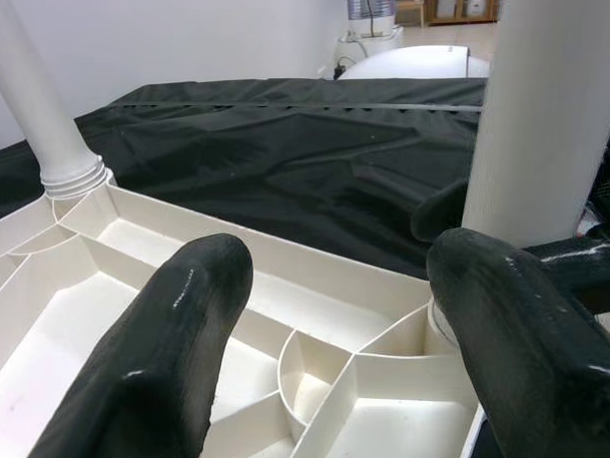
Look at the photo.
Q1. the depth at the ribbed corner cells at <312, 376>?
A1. Around 7.7 in.

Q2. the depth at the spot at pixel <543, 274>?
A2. Around 2.7 in.

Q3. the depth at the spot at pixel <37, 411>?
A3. Around 8.0 in.

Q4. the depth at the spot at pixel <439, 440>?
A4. Around 6.1 in.

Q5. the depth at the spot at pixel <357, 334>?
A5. Around 8.1 in.

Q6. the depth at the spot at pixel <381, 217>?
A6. Around 10.8 in.

